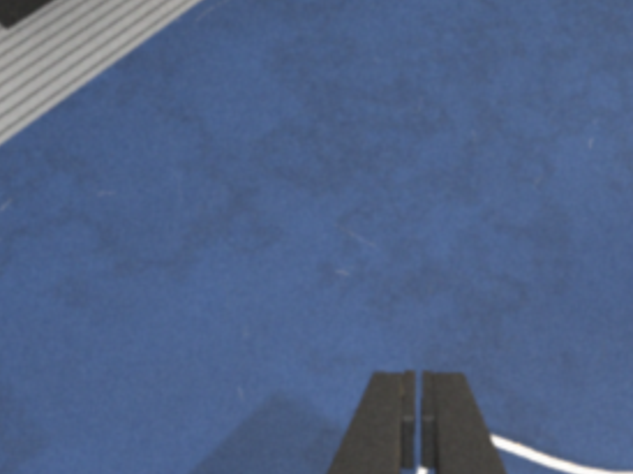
(1) Can you tell how far the spot at pixel [33, 387] is from the camera? Answer in cm. Digits only.
Solution: 33.6
(2) How far does the camera sit from the spot at pixel [158, 304]? Answer in cm. Digits only.
Solution: 34.9
(3) What is the depth value of the spot at pixel [35, 445]? Answer in cm. Digits only.
Solution: 32.4
(4) Distance of the spot at pixel [195, 165] from camera < 70 cm?
Solution: yep
(5) How much distance separates the camera from the spot at pixel [252, 322]? Answer in cm. Digits only.
Solution: 33.9
(6) Any idea how far the spot at pixel [33, 387] is from the spot at pixel [35, 445]? Answer in cm. Digits only.
Solution: 2.5
(7) Looking at this photo, what's the depth of the spot at pixel [624, 116]? Answer in cm. Digits only.
Solution: 37.2
(8) Can you tell how far the spot at pixel [507, 202] is from the camera? Answer in cm. Digits only.
Solution: 35.4
